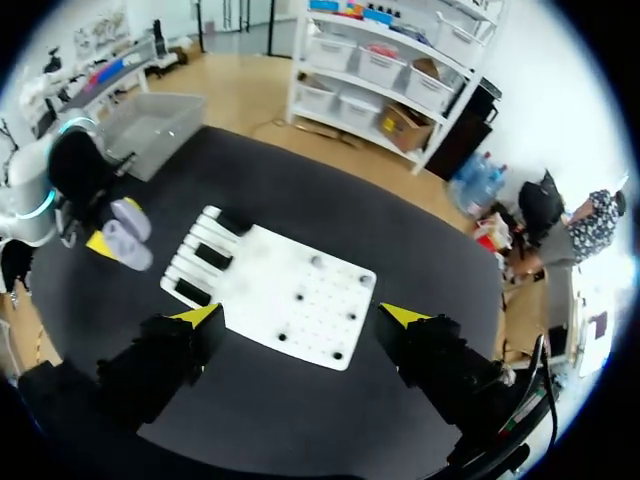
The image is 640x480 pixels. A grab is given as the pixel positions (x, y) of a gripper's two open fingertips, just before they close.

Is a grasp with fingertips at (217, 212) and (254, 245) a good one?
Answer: Yes

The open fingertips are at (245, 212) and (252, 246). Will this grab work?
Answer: Yes

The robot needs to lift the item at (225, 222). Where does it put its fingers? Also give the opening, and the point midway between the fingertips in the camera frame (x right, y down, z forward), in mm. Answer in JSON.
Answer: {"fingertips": [[228, 250], [248, 209]], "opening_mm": 73, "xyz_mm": [-104, -7, 308]}

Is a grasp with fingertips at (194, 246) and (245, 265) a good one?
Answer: Yes

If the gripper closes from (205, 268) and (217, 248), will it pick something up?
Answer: Yes

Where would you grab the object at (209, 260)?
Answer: [[209, 273], [223, 248]]

